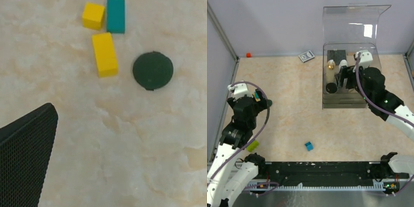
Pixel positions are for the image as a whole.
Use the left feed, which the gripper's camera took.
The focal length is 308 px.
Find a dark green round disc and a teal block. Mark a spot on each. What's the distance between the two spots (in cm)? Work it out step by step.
Dark green round disc: pixel (153, 70), depth ≈ 40.0 cm
Teal block: pixel (115, 15), depth ≈ 41.7 cm
Offset across the image ≈ 8.9 cm
Depth offset = 41.7 - 40.0 = 1.7 cm
Distance = sqrt(offset across the image^2 + depth offset^2) = sqrt(8.9^2 + 1.7^2) = 9.1 cm
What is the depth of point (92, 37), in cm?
39.0
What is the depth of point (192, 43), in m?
0.427
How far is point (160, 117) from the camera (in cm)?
38.6
